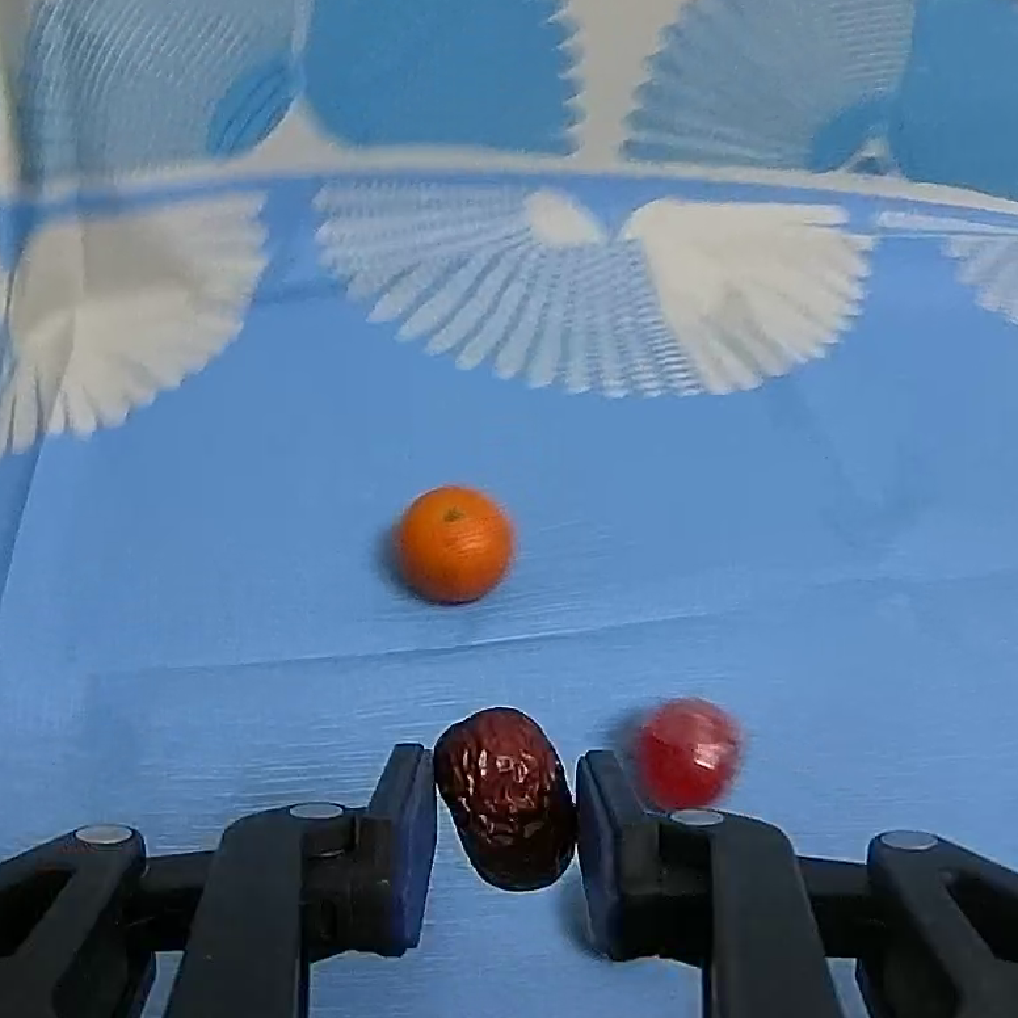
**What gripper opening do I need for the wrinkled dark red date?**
1.8cm

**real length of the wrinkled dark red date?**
2.8cm

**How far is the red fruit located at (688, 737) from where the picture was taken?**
27.0cm

